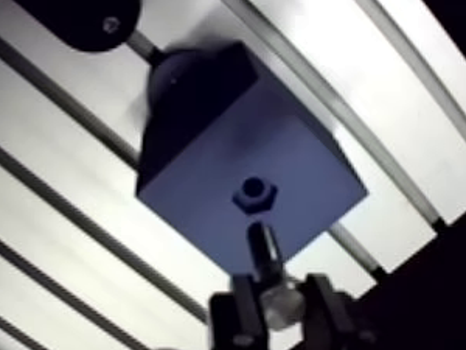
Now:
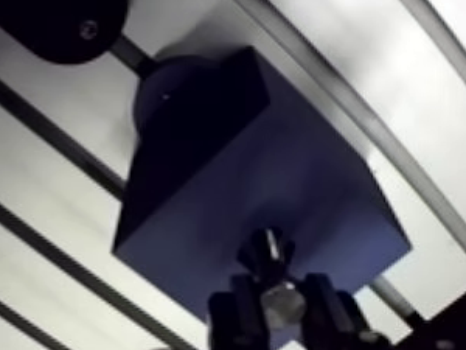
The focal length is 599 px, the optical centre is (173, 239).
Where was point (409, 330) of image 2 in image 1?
[373, 282]
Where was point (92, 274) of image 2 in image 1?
[108, 234]
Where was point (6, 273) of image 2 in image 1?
[30, 231]
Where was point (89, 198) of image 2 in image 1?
[107, 166]
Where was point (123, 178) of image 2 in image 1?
[136, 149]
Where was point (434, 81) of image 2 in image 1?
[386, 68]
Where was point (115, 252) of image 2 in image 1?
[136, 194]
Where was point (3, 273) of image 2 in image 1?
[27, 231]
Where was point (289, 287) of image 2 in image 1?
moved
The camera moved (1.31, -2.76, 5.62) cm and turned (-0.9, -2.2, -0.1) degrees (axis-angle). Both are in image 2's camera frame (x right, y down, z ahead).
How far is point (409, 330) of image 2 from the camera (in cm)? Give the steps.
Match in image 1: (373, 282)
Lens distortion: too large to triangulate
Depth by eye ≈ 30.7 cm
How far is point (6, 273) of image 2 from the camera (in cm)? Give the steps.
Match in image 1: (30, 231)
Lens distortion: small
With the camera's turn undone = (30, 231) rotated by (0.9, 2.2, 0.1) degrees = (54, 221)
Disparity in y = 221 - 273 = -52 px
Pixels from centre = 221 - 239 = -18 px
Depth = (focal length * move down - pixels from centre * move ahead) / disparity = (599 * (-2.76) - (-18) * 5.62) / (-52) = (-1653.24 - (-101.16)) / (-52) = -1552.08 / (-52) = 29.8 cm
